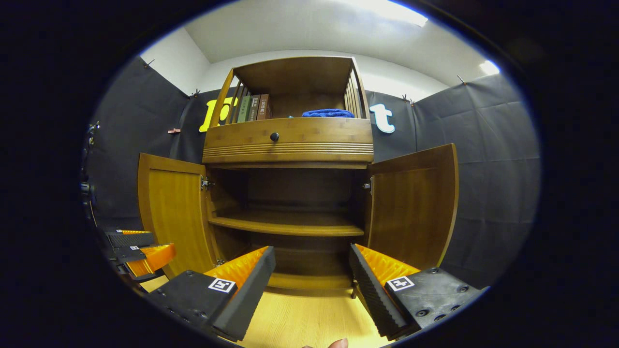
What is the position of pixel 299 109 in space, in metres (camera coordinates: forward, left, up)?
(0.838, 0.068, 0.463)

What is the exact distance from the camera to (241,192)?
2.474ft

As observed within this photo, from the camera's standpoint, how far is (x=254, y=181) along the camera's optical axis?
0.838m

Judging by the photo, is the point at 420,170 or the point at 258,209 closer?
the point at 420,170

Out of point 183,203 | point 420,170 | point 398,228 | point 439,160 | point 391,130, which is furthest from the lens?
point 391,130

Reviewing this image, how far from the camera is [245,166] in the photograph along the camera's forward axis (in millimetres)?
446

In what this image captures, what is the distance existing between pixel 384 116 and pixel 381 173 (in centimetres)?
91.2

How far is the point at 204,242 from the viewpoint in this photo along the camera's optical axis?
0.414m

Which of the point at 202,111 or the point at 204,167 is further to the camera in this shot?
the point at 202,111

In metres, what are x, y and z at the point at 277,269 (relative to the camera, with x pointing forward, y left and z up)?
(0.593, 0.156, -0.491)

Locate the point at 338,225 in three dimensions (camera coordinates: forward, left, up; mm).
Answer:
(522, -101, -196)

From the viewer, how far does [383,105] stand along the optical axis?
1012 mm

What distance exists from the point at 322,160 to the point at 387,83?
4.328 ft

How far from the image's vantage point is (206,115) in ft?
2.837

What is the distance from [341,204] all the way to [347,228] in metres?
0.346

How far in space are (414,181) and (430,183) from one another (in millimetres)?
44

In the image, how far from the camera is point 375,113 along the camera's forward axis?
100.3 centimetres

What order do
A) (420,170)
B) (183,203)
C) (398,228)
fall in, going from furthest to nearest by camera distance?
(183,203) → (398,228) → (420,170)

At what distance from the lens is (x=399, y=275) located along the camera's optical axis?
0.229 feet

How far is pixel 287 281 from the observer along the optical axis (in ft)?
1.653

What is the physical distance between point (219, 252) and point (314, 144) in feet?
1.993

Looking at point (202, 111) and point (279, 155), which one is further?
point (202, 111)

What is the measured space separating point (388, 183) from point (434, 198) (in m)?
0.152
